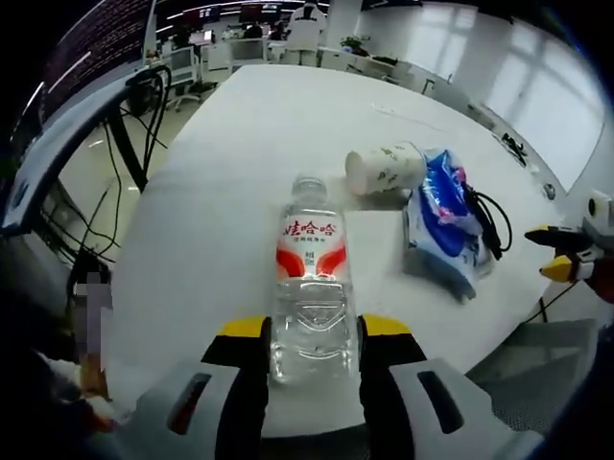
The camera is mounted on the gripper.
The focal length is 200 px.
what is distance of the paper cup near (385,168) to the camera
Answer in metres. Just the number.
0.204
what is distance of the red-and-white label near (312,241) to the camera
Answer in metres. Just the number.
0.135
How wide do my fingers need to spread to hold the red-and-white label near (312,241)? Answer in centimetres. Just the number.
4.6
